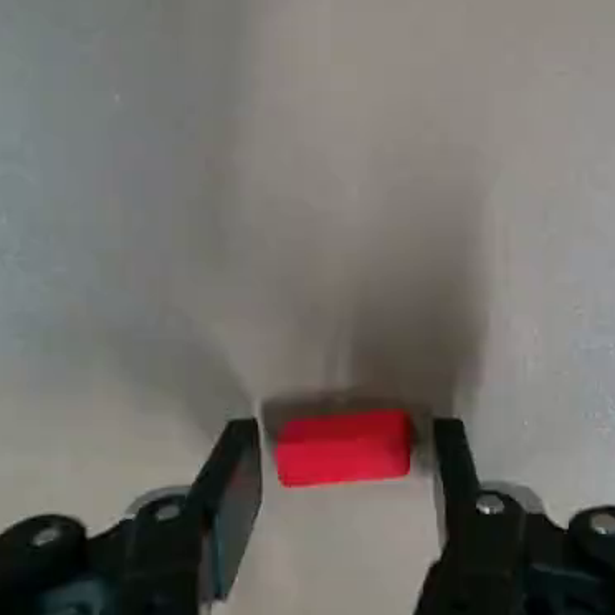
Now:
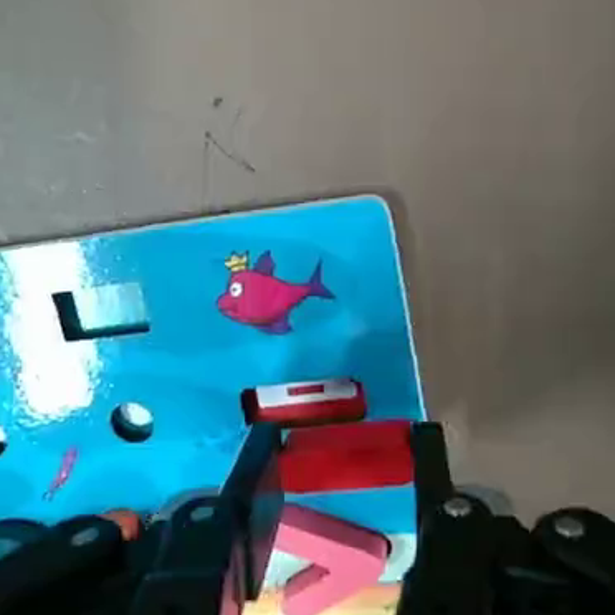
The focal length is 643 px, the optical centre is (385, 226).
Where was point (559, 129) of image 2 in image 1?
out of view
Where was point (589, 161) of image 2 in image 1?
out of view
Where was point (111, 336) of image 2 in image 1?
out of view
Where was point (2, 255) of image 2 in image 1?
out of view
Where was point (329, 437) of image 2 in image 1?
moved
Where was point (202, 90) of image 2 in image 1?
out of view
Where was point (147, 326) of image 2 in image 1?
out of view
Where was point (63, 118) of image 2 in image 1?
out of view
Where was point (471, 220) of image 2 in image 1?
out of view
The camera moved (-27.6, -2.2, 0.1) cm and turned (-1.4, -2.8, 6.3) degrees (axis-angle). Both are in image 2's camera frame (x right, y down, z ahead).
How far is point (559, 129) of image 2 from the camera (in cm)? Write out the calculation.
Match in image 1: out of view, so can't triangulate
Estimated depth ≈ 15.5 cm
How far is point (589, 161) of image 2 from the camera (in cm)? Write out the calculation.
Match in image 1: out of view, so can't triangulate
Estimated depth ≈ 15.6 cm
